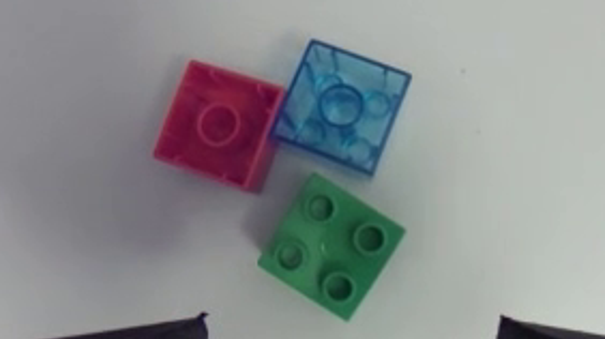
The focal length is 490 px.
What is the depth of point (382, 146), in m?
0.13
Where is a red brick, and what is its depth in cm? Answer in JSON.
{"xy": [217, 123], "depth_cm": 13.9}
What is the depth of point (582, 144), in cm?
15.5
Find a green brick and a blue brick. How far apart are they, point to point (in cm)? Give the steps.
Green brick: pixel (333, 245), depth ≈ 13.6 cm
Blue brick: pixel (344, 106), depth ≈ 13.8 cm
Gap in the image plane ≈ 4.0 cm
Depth gap = 13.8 − 13.6 = 0.2 cm
Distance = √(gap in the image plane² + depth gap²) = √(4.0² + 0.2²) = 4.0 cm
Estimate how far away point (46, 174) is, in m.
0.16
